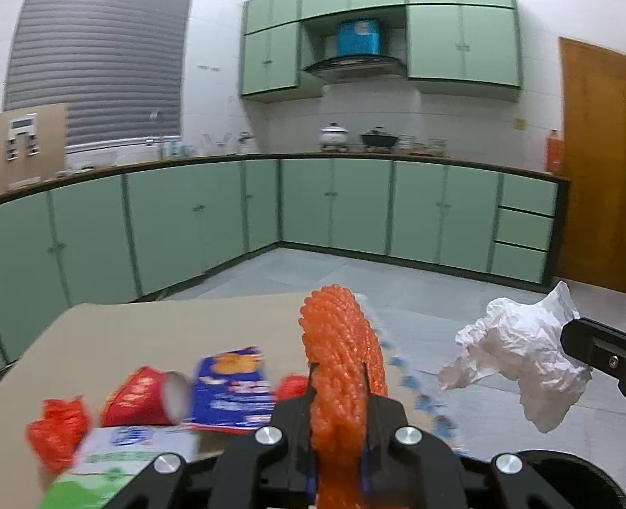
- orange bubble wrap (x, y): (x=344, y=372)
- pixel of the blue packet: (x=230, y=388)
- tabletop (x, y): (x=123, y=329)
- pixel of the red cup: (x=144, y=398)
